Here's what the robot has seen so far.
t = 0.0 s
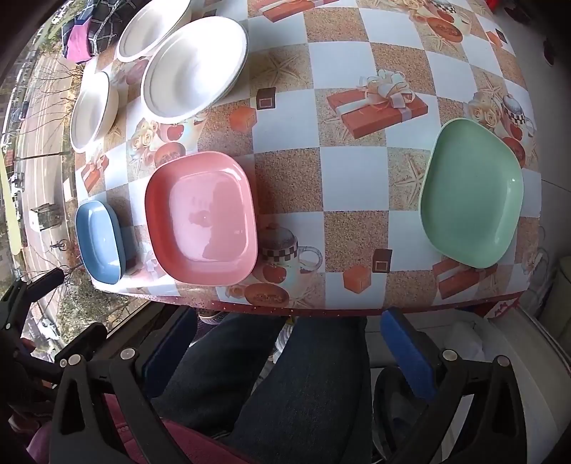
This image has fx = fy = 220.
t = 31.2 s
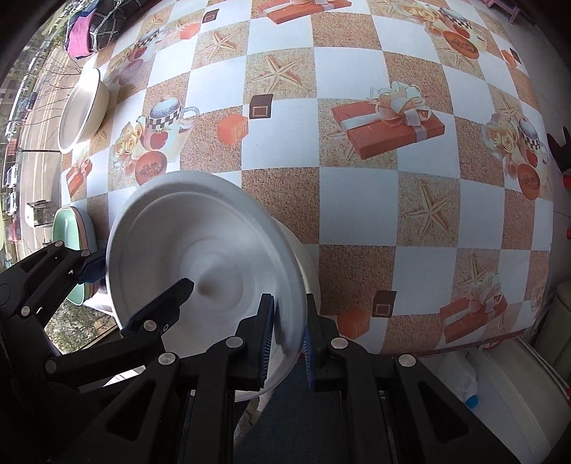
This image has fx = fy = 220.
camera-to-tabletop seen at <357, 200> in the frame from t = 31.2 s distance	17 cm.
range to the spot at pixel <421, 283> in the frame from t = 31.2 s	17 cm.
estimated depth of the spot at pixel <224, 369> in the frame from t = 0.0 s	30 cm.
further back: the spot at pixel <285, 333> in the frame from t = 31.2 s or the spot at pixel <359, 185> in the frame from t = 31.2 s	The spot at pixel <359, 185> in the frame from t = 31.2 s.
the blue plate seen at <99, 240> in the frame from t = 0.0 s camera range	29 cm.
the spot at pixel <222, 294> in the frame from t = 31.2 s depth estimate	14 cm.
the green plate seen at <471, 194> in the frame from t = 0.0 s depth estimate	17 cm.
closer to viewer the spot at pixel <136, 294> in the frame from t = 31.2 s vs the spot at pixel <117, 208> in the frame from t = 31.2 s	The spot at pixel <136, 294> in the frame from t = 31.2 s.
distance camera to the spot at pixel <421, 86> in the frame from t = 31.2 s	13 cm.
